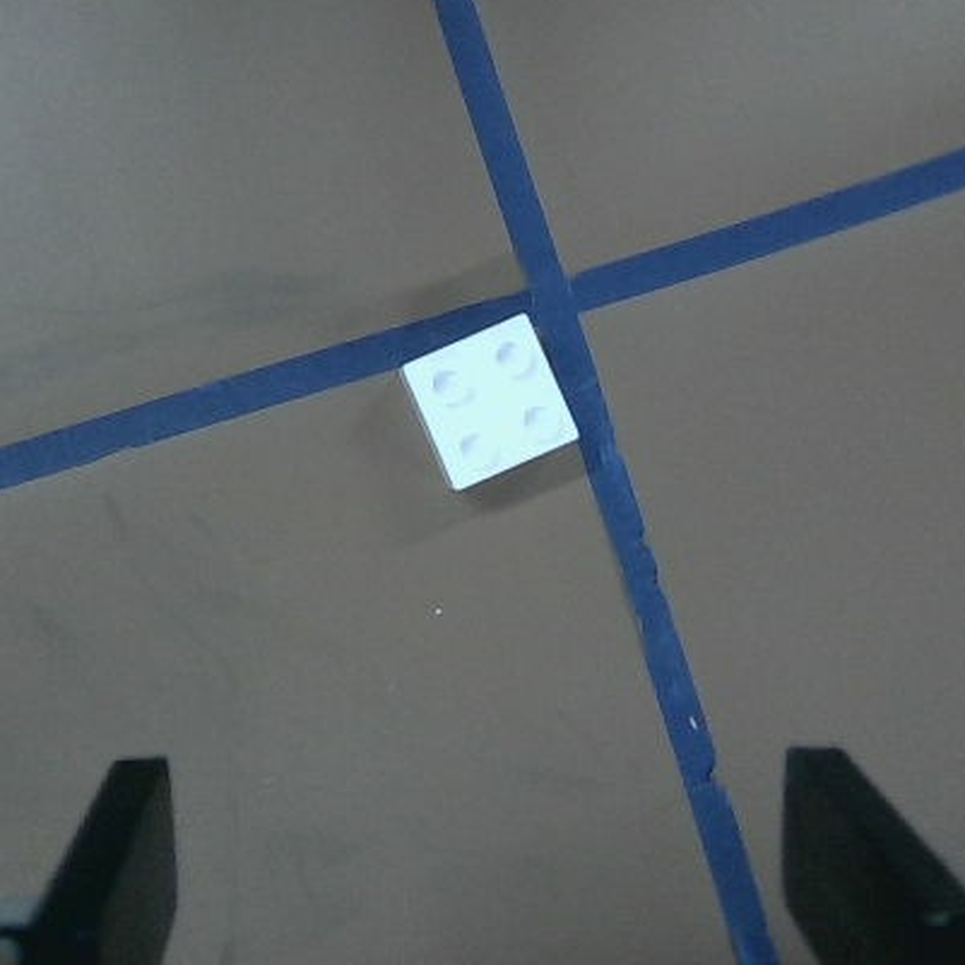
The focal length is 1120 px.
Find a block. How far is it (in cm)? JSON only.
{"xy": [489, 400], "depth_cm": 26.0}
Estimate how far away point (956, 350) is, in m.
0.285
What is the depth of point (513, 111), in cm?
28.3
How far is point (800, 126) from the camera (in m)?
0.285
